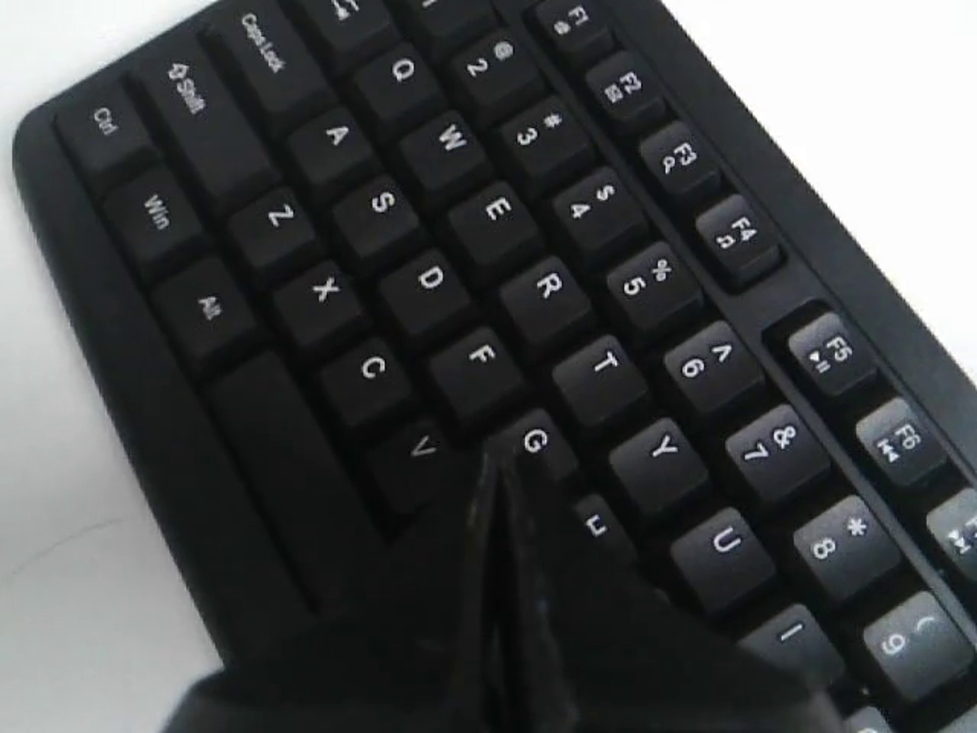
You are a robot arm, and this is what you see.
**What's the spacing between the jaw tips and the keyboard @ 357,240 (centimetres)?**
6.7

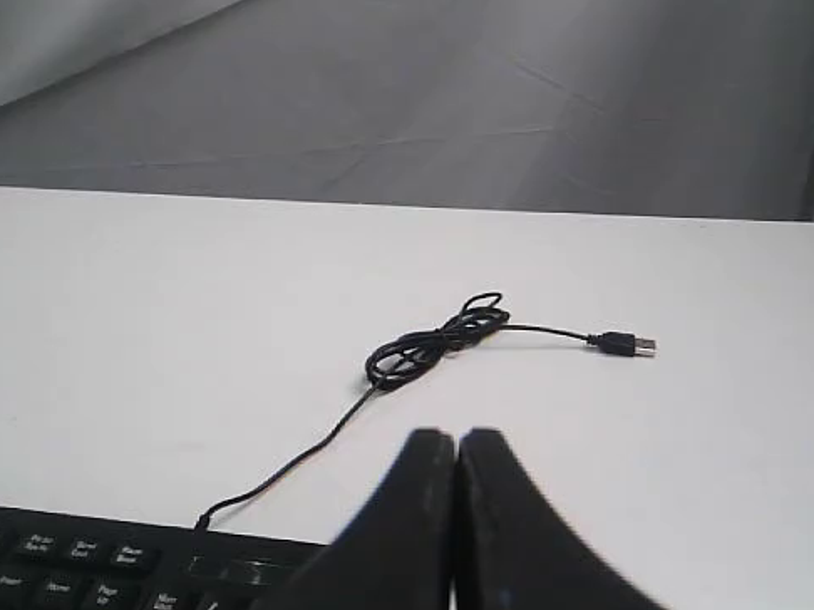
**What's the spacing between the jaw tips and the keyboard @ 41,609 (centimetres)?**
25.1

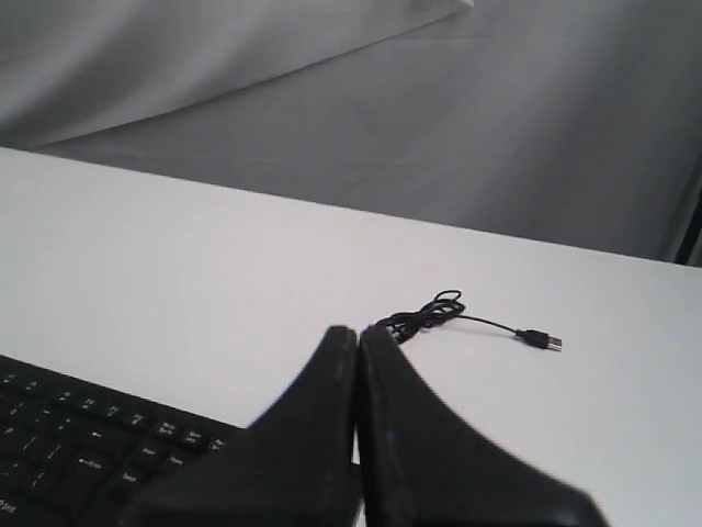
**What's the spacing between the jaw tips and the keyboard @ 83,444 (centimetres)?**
29.4

